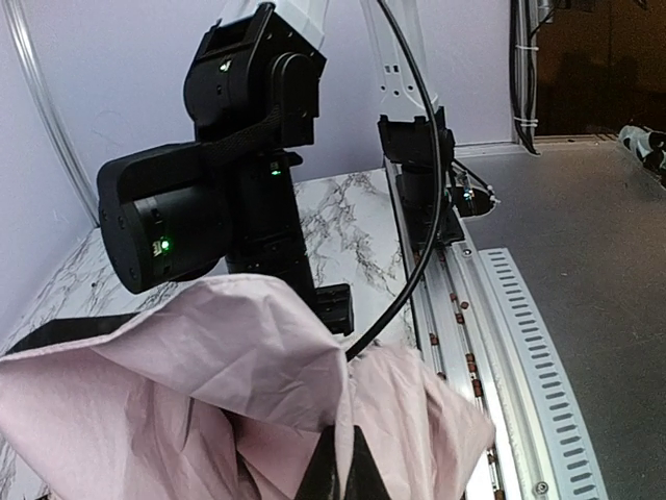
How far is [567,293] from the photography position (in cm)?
32.1

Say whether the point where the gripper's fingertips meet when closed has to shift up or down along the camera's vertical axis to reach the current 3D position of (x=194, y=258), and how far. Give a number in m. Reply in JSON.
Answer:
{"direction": "up", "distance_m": 0.052}

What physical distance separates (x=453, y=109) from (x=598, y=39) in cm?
202.4

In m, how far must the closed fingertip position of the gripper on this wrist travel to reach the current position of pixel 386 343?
0.236

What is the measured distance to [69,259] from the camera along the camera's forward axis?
619 mm

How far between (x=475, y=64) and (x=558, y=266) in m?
0.417

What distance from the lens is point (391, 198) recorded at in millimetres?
535

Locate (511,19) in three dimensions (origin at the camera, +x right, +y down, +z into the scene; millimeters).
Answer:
(311, -429, 482)

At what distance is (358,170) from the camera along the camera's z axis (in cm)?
69.5

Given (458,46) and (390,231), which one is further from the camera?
(458,46)

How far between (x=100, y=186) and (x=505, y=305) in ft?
1.163

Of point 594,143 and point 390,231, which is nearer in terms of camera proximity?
point 390,231

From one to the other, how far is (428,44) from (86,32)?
0.697m

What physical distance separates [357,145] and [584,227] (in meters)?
0.437

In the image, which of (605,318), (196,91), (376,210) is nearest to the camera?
(196,91)

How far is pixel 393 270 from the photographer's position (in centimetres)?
40.3

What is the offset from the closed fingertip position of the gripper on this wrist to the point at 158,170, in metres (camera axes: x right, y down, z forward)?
(-0.089, -0.096, 0.060)

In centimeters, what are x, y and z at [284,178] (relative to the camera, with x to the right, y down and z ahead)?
(-3.5, -5.0, 21.8)

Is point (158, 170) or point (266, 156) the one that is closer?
point (158, 170)

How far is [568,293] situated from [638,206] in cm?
25.8

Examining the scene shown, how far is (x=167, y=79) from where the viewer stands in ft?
1.909

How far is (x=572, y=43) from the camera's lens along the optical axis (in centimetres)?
156.3

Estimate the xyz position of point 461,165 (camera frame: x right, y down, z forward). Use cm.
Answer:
(21.3, -16.0, 57.4)

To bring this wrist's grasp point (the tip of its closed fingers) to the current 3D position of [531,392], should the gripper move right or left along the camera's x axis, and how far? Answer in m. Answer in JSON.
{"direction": "right", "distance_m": 0.161}

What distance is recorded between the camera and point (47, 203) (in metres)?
0.606

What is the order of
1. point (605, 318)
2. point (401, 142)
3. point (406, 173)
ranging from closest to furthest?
point (605, 318)
point (401, 142)
point (406, 173)

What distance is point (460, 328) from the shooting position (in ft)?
1.067
